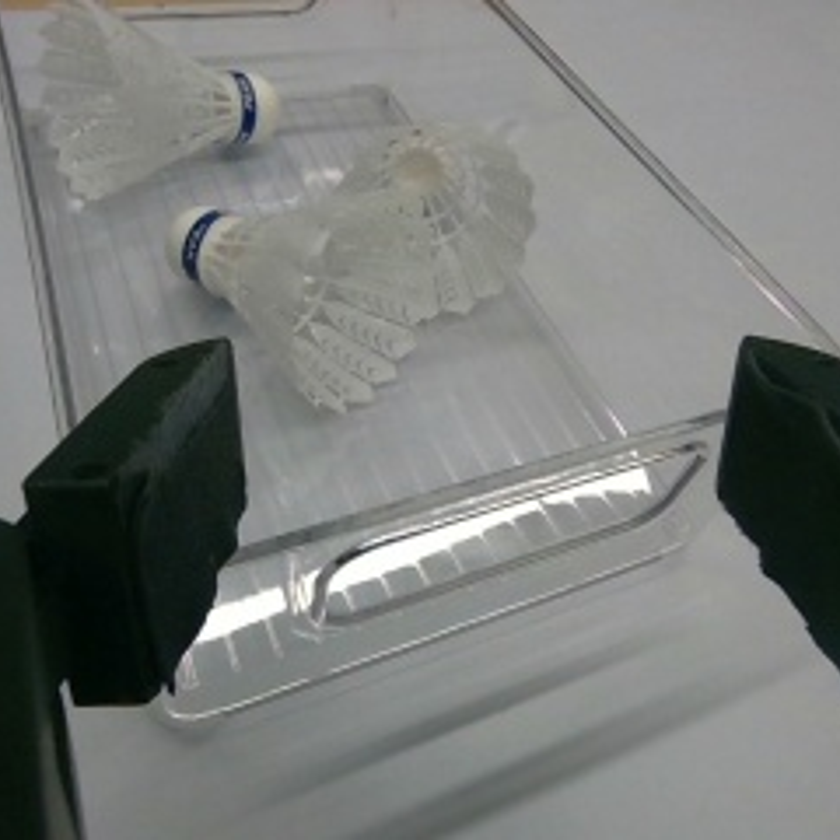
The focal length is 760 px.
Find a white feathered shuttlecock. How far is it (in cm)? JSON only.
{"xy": [330, 330], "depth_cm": 24.4}
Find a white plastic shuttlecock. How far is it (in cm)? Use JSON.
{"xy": [145, 110], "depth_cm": 24.8}
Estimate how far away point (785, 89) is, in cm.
43.2
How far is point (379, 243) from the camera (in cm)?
22.7
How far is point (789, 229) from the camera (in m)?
0.340
